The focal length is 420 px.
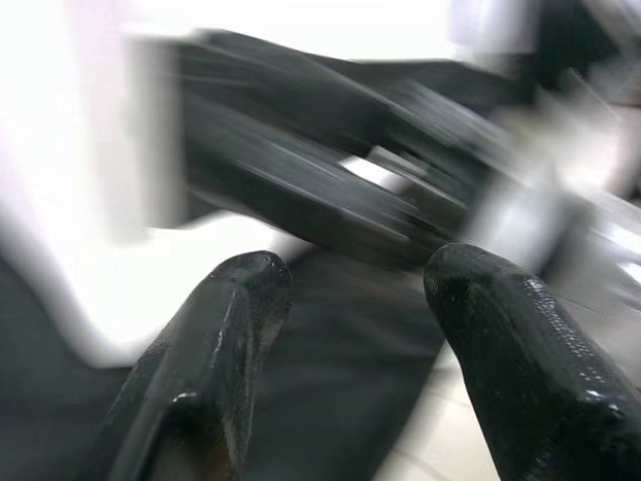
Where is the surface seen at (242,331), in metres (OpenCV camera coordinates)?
(-0.013, 0.015, 0.069)

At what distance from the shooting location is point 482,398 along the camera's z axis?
2.92 inches

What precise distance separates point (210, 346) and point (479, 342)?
0.046m

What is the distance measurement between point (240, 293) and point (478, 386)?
0.150 feet

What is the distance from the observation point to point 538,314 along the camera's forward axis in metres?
0.064

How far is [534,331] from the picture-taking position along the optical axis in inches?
2.45

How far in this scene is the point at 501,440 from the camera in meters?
0.069

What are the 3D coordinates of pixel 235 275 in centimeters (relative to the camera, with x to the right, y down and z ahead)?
(-1.6, 0.6, 7.7)

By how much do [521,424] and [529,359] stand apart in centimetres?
1.1

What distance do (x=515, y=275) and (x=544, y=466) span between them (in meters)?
0.029

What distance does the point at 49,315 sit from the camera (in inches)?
8.00

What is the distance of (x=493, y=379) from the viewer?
0.230 feet

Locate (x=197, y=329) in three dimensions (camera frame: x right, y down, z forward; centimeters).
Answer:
(-1.8, 1.3, 6.3)

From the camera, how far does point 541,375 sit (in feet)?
0.196

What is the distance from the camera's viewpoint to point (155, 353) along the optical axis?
0.062 metres

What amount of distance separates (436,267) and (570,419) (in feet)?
0.136

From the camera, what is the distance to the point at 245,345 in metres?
0.070

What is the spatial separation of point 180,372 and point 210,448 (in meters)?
0.013
